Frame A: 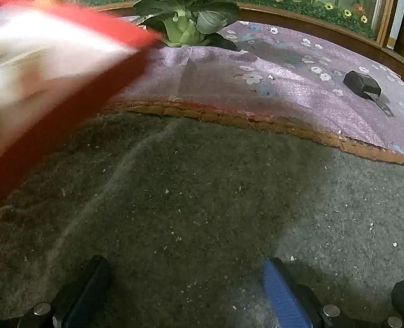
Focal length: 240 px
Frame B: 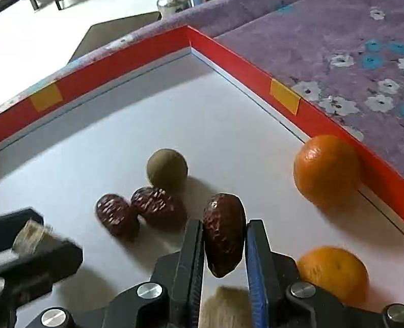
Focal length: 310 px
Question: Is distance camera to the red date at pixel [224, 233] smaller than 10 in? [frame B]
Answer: yes

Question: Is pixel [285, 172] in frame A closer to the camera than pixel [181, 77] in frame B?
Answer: yes

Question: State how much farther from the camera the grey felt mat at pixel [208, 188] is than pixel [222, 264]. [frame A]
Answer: 1.4 in

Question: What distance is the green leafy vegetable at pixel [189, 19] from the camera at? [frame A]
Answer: 12.0 in

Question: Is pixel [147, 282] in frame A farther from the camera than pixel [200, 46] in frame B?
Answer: no

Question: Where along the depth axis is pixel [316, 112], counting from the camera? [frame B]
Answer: 6.4 in

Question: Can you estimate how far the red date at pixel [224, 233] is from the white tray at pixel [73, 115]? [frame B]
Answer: 7.0 in

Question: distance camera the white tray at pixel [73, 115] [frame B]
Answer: 9.3 in

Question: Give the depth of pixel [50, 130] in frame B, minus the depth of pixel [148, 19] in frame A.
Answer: -2.8 in

